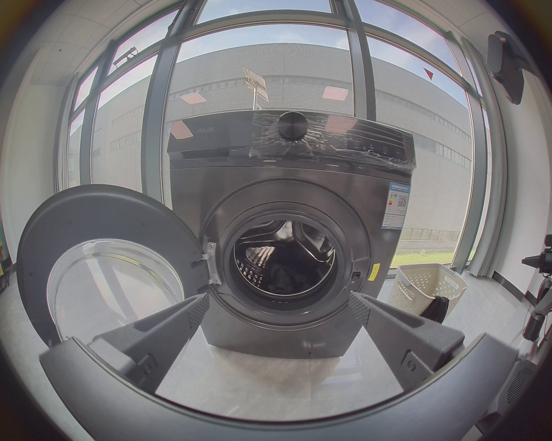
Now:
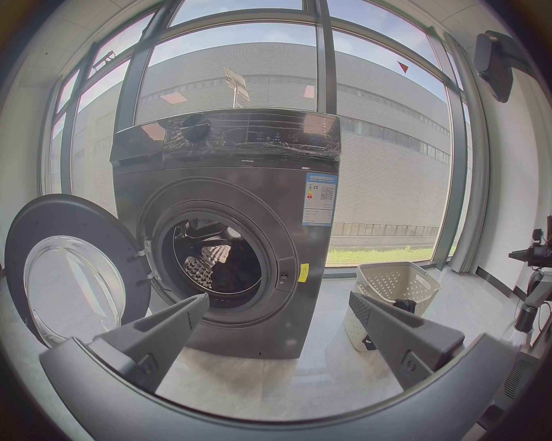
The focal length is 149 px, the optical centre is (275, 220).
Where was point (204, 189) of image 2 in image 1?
[295, 190]
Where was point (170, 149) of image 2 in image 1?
[261, 145]
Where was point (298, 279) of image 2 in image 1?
[368, 278]
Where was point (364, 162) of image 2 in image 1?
hidden
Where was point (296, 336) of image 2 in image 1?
[349, 333]
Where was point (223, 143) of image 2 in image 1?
[323, 146]
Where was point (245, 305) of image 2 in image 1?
[312, 306]
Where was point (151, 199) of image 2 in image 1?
[226, 198]
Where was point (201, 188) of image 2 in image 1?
[293, 189]
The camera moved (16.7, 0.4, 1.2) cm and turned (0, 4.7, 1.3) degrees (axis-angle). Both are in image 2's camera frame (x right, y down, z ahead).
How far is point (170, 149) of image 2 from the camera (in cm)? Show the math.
Match in image 1: (261, 145)
Lens distortion: too large to triangulate
Depth ≈ 25.8 cm
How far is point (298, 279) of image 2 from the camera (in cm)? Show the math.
Match in image 1: (368, 278)
Lens distortion: too large to triangulate
Depth ≈ 35.5 cm
